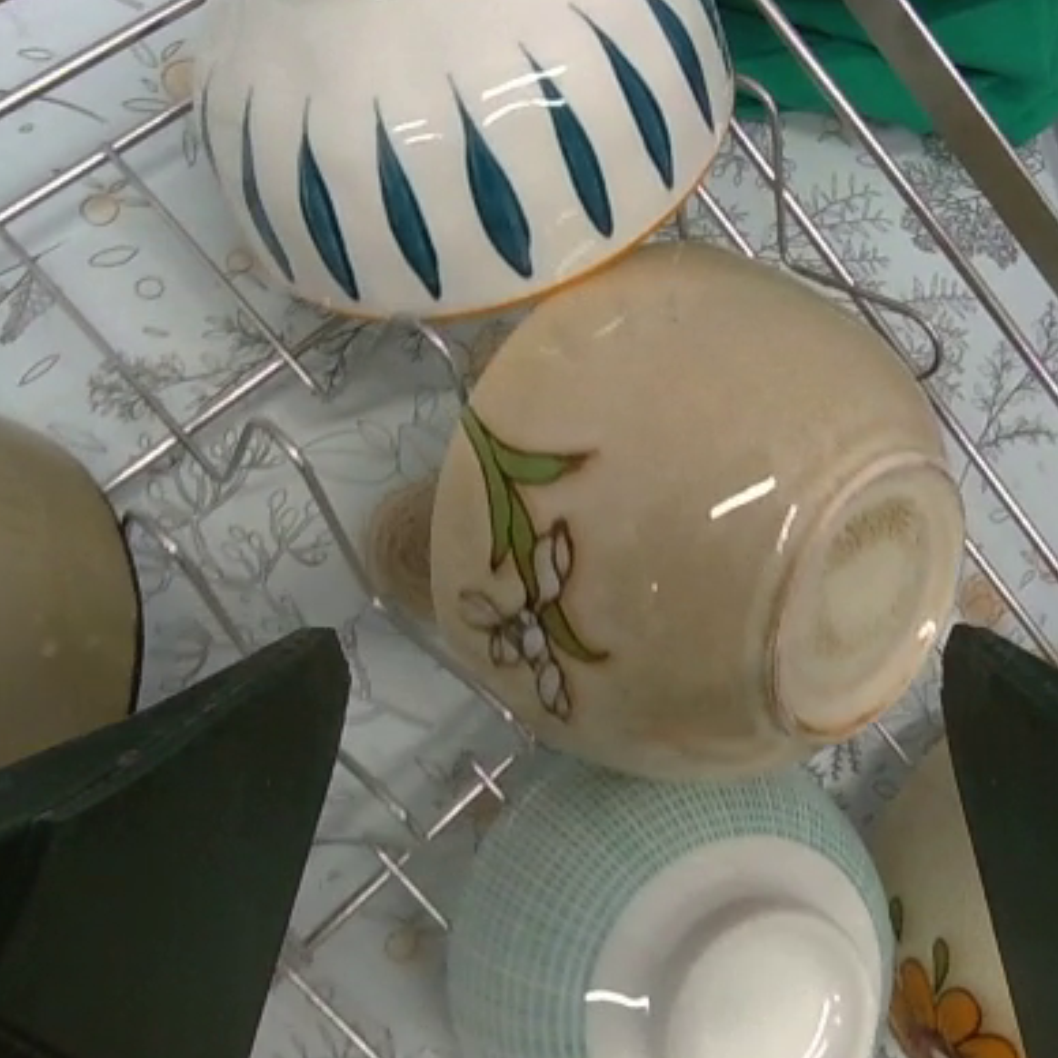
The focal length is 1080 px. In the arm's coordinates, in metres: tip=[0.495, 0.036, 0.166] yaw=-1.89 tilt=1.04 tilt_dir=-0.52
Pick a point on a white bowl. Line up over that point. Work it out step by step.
White bowl: pixel (464, 66)
Where the gripper would land: (558, 656)
Gap right in the image ≈ -0.023 m
Gap up in the image ≈ 0.100 m
Image right, in the arm's axes = (cos(yaw), sin(yaw)) = (cos(-1.89), sin(-1.89)) = (-0.314, -0.949)
Image up, in the arm's axes = (-sin(yaw), cos(yaw)) = (0.949, -0.314)
Move = gap right × image right + gap up × image up = -0.023 × (-0.314, -0.949) + 0.100 × (0.949, -0.314) = (0.102, -0.010) m
Target = tip + move = (0.495, 0.036) + (0.102, -0.010) = (0.597, 0.026) m
Length of the move = √(0.102² + (-0.010)²) = 0.102 m
Lined up already (within 0.02 m)? 0.102 ≥ 0.02, so no
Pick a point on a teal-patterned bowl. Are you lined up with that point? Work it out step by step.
Teal-patterned bowl: pixel (669, 947)
Where the gripper would land: (558, 656)
Gap right in the image ≈ 0.030 m
Gap up in the image ≈ -0.059 m
Image right, in the arm's axes = (cos(yaw), sin(yaw)) = (cos(-1.89), sin(-1.89)) = (-0.314, -0.949)
Image up, in the arm's axes = (-sin(yaw), cos(yaw)) = (0.949, -0.314)
Move = gap right × image right + gap up × image up = 0.030 × (-0.314, -0.949) + (-0.059) × (0.949, -0.314) = (-0.065, -0.010) m
Target = tip + move = (0.495, 0.036) + (-0.065, -0.010) = (0.430, 0.026) m
Length of the move = √((-0.065)² + (-0.010)²) = 0.066 m
Lined up (within 0.02 m)? 0.066 ≥ 0.02, so no
